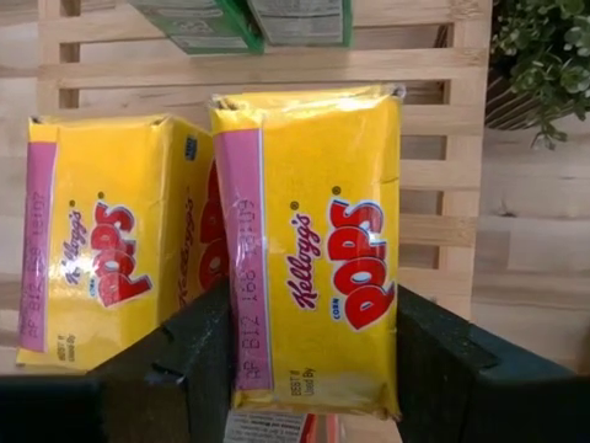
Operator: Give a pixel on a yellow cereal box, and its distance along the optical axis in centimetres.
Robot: <314, 246>, 8 cm
